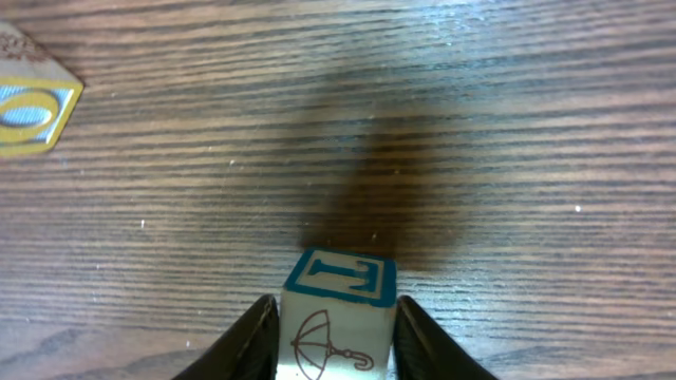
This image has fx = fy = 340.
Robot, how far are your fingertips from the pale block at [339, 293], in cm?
1.4 centimetres.
